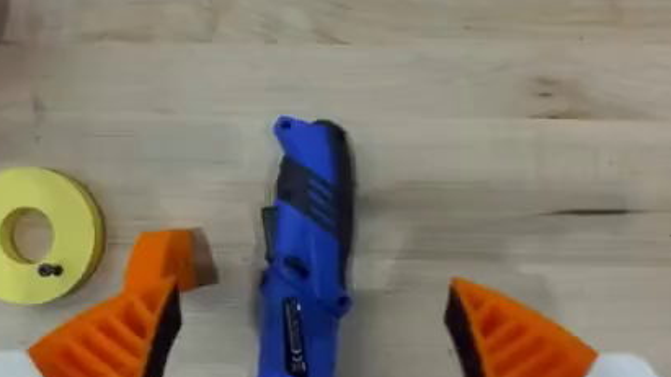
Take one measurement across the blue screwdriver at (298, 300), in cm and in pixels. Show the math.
Real size ≈ 5.3 cm
Endpoints: (261, 300), (349, 302)
Size in the image = √((349 − 261)² + (302 − 300)²) = 88 px
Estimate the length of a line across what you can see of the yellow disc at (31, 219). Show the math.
Real size ≈ 8.6 cm
Endpoints: (31, 168), (31, 304)
Size in the image = 304 − 168 = 136 px
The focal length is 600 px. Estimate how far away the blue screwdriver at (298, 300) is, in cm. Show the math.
Distance from the camera = focal length × real size ÷ size in the image = 600 × 5.3 ÷ 88 = 36.1 cm
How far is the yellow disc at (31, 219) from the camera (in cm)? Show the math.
Distance from the camera = focal length × real size ÷ size in the image = 600 × 8.6 ÷ 136 = 37.9 cm
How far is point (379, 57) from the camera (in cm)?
38.0
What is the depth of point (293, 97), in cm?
38.4
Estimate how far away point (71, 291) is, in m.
0.39
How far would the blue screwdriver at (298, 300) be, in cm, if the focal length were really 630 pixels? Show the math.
Distance from the camera = focal length × real size ÷ size in the image = 630 × 5.3 ÷ 88 = 37.9 cm
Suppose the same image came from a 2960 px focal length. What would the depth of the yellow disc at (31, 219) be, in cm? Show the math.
Distance from the camera = focal length × real size ÷ size in the image = 2960 × 8.6 ÷ 136 = 187.2 cm
